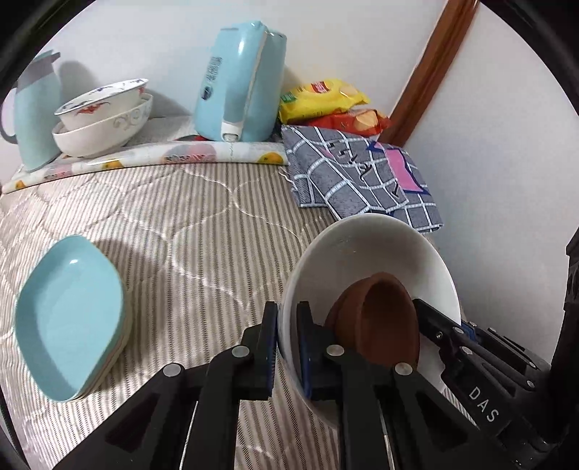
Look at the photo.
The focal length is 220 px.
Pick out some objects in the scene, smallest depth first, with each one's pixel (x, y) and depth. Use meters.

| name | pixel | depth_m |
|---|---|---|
| brown cup | [375, 316] | 0.123 |
| light blue electric kettle | [238, 99] | 0.222 |
| gray plaid cloth | [349, 174] | 0.292 |
| red snack bag | [366, 123] | 0.315 |
| yellow snack bag | [325, 97] | 0.336 |

